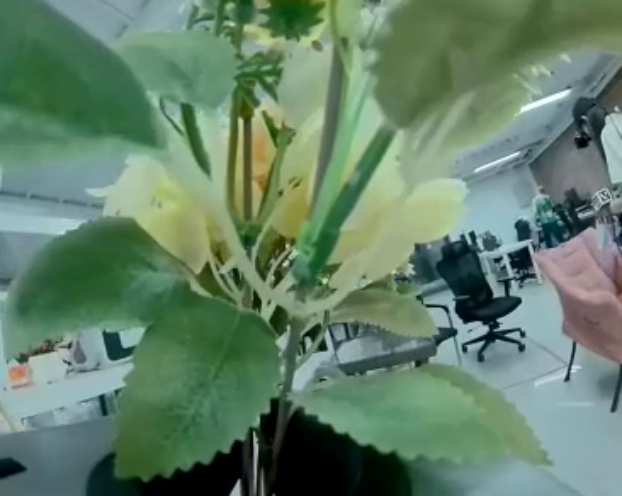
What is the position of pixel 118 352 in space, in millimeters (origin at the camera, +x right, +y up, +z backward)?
(-588, -324, -614)

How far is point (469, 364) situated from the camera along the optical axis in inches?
86.42

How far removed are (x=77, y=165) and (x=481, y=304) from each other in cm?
329.3

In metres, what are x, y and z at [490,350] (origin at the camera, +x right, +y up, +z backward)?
(1.833, -0.980, -2.290)

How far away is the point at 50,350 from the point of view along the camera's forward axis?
1.472 feet

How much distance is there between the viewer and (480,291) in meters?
2.451

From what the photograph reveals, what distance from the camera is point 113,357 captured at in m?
0.594

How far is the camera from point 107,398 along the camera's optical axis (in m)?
1.936

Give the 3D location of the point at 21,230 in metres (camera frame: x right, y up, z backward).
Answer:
(-0.677, 0.058, -0.377)

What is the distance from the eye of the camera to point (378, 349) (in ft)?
4.951

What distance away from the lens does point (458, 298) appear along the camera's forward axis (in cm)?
251.0

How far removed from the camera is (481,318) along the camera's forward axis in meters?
2.252

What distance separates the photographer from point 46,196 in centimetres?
82.0
